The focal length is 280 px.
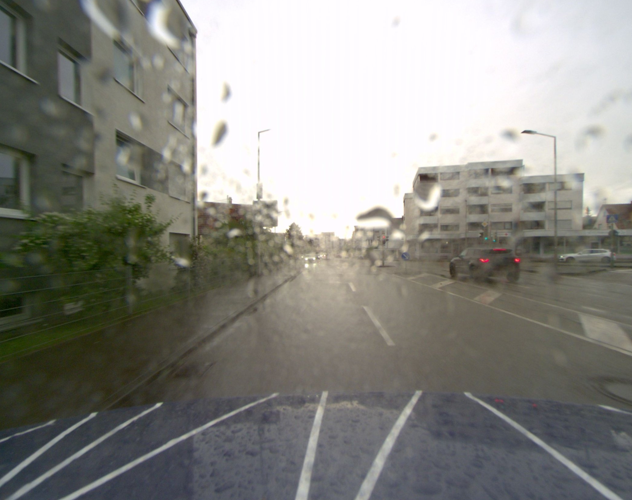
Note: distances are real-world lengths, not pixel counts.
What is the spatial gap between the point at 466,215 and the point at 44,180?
48.1 metres

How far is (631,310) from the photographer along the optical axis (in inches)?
270

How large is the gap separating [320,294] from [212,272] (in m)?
5.02

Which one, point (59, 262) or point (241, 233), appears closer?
point (59, 262)

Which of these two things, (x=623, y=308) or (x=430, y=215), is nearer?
(x=623, y=308)

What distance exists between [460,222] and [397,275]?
1305 inches

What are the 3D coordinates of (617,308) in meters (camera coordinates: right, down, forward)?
(8.01, 1.56, 7.02)

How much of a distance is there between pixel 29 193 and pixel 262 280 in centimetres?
976

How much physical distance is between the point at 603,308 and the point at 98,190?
45.7 feet

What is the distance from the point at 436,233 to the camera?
44799 mm

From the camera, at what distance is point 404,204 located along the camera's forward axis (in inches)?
2247

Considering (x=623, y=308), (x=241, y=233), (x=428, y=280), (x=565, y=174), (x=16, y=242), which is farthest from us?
(x=565, y=174)

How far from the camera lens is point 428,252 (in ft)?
148

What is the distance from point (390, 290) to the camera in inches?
438

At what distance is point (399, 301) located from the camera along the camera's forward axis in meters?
8.71

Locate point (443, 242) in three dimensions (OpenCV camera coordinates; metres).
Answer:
(24.19, -1.36, 51.40)

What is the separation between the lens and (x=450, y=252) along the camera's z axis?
44.4 m

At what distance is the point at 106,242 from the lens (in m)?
5.68

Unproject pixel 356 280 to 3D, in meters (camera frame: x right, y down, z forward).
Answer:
(2.25, 1.66, 14.83)

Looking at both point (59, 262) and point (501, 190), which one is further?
point (501, 190)

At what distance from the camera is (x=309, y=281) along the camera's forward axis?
1527cm

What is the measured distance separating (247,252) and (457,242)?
128 feet

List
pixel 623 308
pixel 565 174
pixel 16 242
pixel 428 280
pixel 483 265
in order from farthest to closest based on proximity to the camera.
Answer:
pixel 565 174, pixel 428 280, pixel 483 265, pixel 623 308, pixel 16 242
